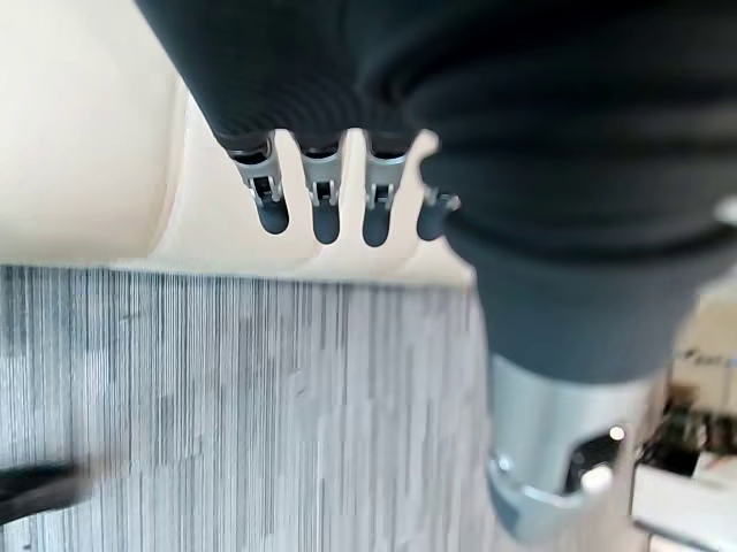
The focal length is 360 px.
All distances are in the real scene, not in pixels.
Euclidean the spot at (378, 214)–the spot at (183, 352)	0.645 m.
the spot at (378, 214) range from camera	0.165 m.
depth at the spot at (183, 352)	0.679 m.
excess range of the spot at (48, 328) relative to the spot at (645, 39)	0.487 m.
